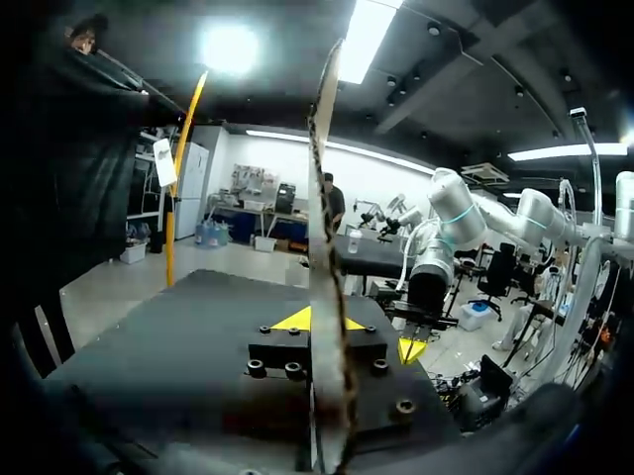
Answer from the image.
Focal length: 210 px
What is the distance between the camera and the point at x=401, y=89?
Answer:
102.0in.
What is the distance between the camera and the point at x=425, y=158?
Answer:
182.1in.
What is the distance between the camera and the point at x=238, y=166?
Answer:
184.4in.
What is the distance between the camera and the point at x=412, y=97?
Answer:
96.6in.
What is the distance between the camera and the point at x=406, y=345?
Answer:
10.1in.
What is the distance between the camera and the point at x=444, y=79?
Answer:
69.0in.
